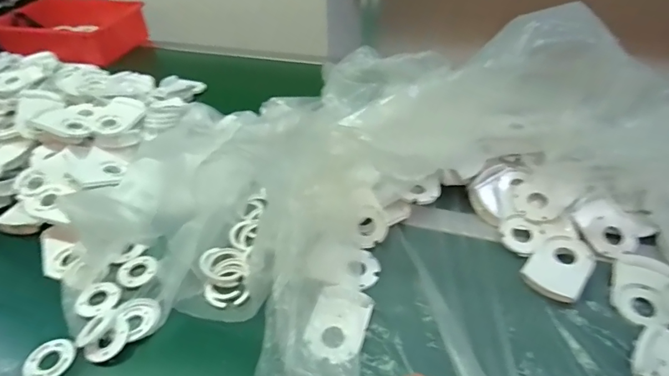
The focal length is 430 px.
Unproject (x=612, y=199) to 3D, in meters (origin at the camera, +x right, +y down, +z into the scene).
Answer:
(0.349, 0.014, 0.545)

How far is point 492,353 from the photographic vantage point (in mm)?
411

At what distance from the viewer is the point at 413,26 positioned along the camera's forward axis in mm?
1636

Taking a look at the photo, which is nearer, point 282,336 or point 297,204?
point 282,336

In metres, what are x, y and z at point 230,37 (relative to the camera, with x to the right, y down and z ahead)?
(-0.351, -0.508, 1.466)

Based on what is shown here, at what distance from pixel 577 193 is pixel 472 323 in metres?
0.224

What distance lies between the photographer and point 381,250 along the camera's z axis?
0.523m

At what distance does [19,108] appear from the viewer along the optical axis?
658mm

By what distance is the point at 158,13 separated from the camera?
147.8cm

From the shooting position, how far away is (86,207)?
484mm

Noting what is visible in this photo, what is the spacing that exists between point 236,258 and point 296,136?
0.614ft

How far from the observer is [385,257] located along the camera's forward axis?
1.691 ft

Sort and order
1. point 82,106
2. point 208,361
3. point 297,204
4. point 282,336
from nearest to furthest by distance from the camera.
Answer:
point 282,336
point 297,204
point 208,361
point 82,106

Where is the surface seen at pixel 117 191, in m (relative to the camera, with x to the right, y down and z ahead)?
(-0.260, 0.004, 0.522)

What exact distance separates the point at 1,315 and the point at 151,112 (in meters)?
0.332

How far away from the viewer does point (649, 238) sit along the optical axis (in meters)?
0.519

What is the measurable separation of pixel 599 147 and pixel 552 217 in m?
0.101

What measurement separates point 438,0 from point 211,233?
4.621ft

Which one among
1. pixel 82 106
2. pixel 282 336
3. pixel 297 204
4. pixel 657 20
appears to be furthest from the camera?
pixel 657 20

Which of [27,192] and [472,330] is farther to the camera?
[27,192]

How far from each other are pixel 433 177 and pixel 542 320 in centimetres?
21.9

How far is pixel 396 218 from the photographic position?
1.818ft

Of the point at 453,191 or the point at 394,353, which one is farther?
the point at 453,191
